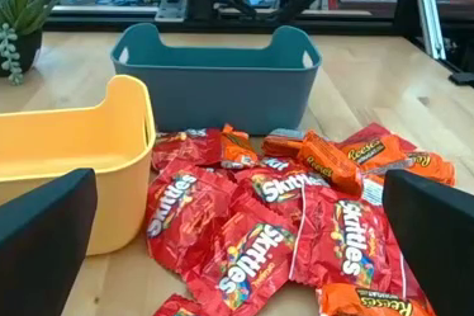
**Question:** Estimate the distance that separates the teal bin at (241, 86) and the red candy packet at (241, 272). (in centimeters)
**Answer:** 17.3 centimeters.

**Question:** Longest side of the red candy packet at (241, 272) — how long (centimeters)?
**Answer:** 7.9 centimeters.

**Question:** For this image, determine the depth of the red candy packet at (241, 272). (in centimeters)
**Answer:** 25.5 centimeters.

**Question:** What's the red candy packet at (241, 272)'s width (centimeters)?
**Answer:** 5.1 centimeters.

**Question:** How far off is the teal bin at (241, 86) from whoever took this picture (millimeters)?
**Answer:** 375 millimeters.

